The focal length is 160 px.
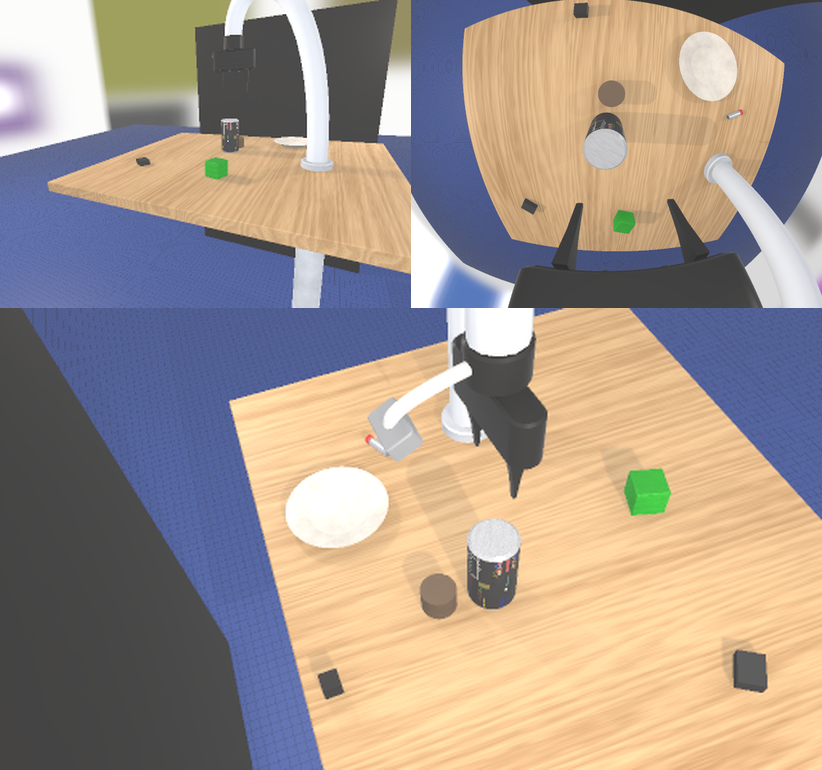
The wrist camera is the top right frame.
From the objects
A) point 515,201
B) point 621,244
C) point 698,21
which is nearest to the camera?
point 698,21

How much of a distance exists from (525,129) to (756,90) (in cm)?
60.4

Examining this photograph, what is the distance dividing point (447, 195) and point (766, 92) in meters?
3.200

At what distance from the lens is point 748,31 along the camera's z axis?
788 millimetres

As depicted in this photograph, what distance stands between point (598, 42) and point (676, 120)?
0.231 metres

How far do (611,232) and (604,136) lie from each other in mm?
398

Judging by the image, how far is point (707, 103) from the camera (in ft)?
1.073

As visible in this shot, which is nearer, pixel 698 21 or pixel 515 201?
pixel 698 21

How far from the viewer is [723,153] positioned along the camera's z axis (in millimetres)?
386

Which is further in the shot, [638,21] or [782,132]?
[782,132]

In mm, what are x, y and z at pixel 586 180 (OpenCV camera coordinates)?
(-76, 68, 403)

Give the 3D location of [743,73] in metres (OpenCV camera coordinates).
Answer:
(0.320, -0.203, 0.290)

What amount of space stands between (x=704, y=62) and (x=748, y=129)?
0.234m

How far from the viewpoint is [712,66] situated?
0.284m

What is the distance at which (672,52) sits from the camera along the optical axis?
278 millimetres

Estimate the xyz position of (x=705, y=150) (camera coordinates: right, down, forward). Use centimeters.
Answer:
(23.1, -0.9, 38.0)

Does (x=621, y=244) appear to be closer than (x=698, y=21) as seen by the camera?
No

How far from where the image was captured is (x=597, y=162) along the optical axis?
0.243m

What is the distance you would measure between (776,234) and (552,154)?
478 mm

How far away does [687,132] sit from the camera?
0.357m

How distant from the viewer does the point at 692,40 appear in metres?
0.253

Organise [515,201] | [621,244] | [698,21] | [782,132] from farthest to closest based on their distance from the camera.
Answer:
[782,132], [621,244], [515,201], [698,21]

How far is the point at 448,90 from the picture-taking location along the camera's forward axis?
0.878 meters
